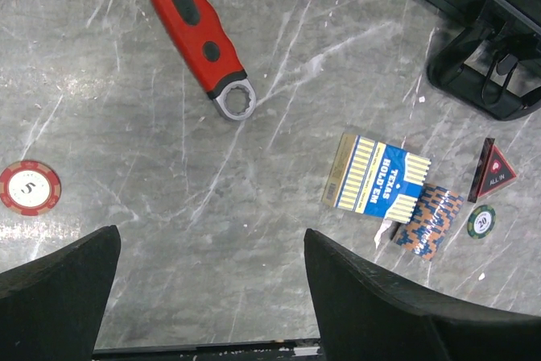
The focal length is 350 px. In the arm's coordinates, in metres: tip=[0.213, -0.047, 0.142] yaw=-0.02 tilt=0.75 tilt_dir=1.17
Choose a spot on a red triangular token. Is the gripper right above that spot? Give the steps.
Red triangular token: pixel (494, 175)
Going straight down, the gripper lands at: (162, 184)
Offset right in the picture ≈ 0.356 m
Offset up in the picture ≈ -0.003 m
Picture right, in the arm's axes = (cos(yaw), sin(yaw)) = (cos(-0.02), sin(-0.02)) = (1.000, -0.020)
Picture up, in the arm's axes = (-sin(yaw), cos(yaw)) = (0.020, 1.000)
Move = offset right × picture right + offset up × picture up = 0.356 × (1.000, -0.020) + (-0.003) × (0.020, 1.000) = (0.356, -0.010) m
New position = tip + move = (0.213, -0.047) + (0.356, -0.010) = (0.569, -0.057) m
Distance to move = √(0.356² + (-0.010)²) = 0.356 m
Lined up (within 0.02 m)? 0.356 ≥ 0.02, so no
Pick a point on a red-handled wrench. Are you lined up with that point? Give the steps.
Red-handled wrench: pixel (188, 16)
Going straight down, the gripper lands at: (162, 184)
Offset right in the picture ≈ 0.019 m
Offset up in the picture ≈ 0.119 m
Picture right, in the arm's axes = (cos(yaw), sin(yaw)) = (cos(-0.02), sin(-0.02)) = (1.000, -0.020)
Picture up, in the arm's axes = (-sin(yaw), cos(yaw)) = (0.020, 1.000)
Move = offset right × picture right + offset up × picture up = 0.019 × (1.000, -0.020) + 0.119 × (0.020, 1.000) = (0.021, 0.119) m
New position = tip + move = (0.213, -0.047) + (0.021, 0.119) = (0.234, 0.072) m
Distance to move = √(0.021² + 0.119²) = 0.121 m
Lined up (within 0.02 m)? 0.121 ≥ 0.02, so no
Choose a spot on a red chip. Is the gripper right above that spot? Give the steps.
Red chip: pixel (30, 187)
Going straight down, the gripper lands at: (162, 184)
Offset right in the picture ≈ -0.093 m
Offset up in the picture ≈ 0.002 m
Picture right, in the arm's axes = (cos(yaw), sin(yaw)) = (cos(-0.02), sin(-0.02)) = (1.000, -0.020)
Picture up, in the arm's axes = (-sin(yaw), cos(yaw)) = (0.020, 1.000)
Move = offset right × picture right + offset up × picture up = -0.093 × (1.000, -0.020) + 0.002 × (0.020, 1.000) = (-0.093, 0.004) m
New position = tip + move = (0.213, -0.047) + (-0.093, 0.004) = (0.120, -0.043) m
Distance to move = √((-0.093)² + 0.004²) = 0.093 m
Lined up (within 0.02 m)? 0.093 ≥ 0.02, so no
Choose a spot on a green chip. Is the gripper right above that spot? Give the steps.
Green chip: pixel (482, 217)
Going straight down, the gripper lands at: (162, 184)
Offset right in the picture ≈ 0.361 m
Offset up in the picture ≈ -0.054 m
Picture right, in the arm's axes = (cos(yaw), sin(yaw)) = (cos(-0.02), sin(-0.02)) = (1.000, -0.020)
Picture up, in the arm's axes = (-sin(yaw), cos(yaw)) = (0.020, 1.000)
Move = offset right × picture right + offset up × picture up = 0.361 × (1.000, -0.020) + (-0.054) × (0.020, 1.000) = (0.360, -0.061) m
New position = tip + move = (0.213, -0.047) + (0.360, -0.061) = (0.573, -0.108) m
Distance to move = √(0.360² + (-0.061)²) = 0.365 m
Lined up (within 0.02 m)? 0.365 ≥ 0.02, so no
